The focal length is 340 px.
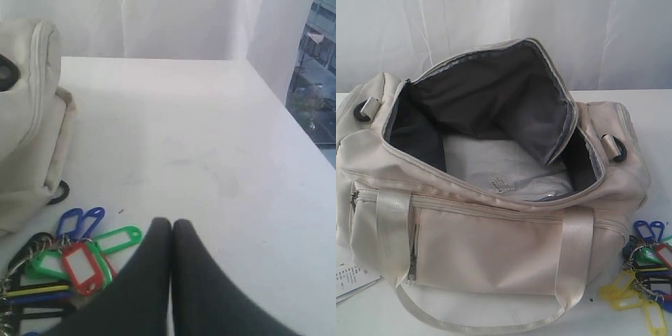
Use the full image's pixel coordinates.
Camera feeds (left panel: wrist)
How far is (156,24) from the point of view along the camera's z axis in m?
0.710

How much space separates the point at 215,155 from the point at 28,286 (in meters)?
0.266

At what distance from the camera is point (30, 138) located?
274 millimetres

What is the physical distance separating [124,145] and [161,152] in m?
0.050

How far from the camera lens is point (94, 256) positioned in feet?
0.960

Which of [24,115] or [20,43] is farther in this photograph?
[20,43]

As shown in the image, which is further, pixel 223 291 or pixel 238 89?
pixel 238 89

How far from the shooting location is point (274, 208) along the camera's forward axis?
37.4 centimetres

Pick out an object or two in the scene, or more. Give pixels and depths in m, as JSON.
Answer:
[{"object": "key tags", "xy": [75, 260], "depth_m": 0.290}]

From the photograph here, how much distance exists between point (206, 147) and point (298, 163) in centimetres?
12.0

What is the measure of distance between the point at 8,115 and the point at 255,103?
1.397ft

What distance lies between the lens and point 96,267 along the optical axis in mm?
284

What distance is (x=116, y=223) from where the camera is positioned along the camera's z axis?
34.5cm

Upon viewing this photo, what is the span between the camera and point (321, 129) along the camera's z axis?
2.005 metres

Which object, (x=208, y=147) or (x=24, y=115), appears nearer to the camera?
(x=24, y=115)

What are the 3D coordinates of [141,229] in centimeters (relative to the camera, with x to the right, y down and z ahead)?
(-2.6, 6.0, 34.1)

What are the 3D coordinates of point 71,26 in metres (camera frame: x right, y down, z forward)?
(-0.197, -0.290, 0.701)

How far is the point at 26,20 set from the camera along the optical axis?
0.350m
